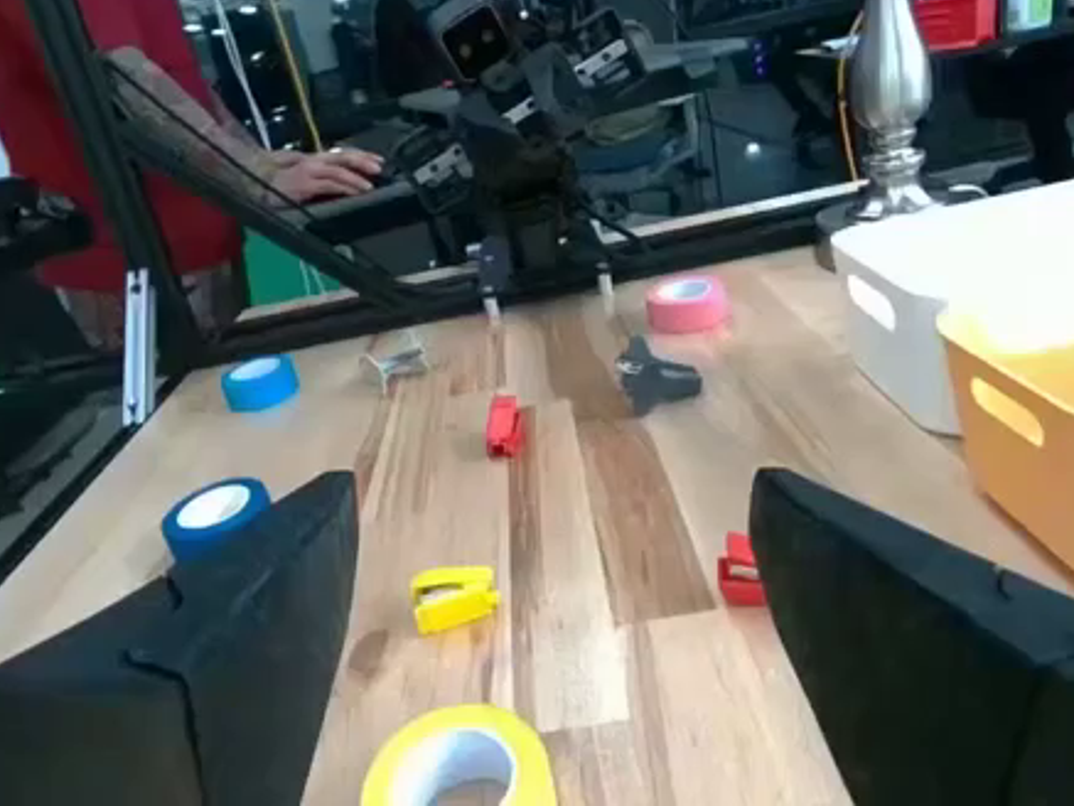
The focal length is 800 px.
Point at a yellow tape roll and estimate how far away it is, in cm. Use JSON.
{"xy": [468, 743], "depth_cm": 27.4}
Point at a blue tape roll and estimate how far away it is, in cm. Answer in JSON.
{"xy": [212, 514], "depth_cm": 45.5}
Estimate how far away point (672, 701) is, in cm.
29.8
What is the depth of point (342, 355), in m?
0.73
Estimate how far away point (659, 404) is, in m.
0.52
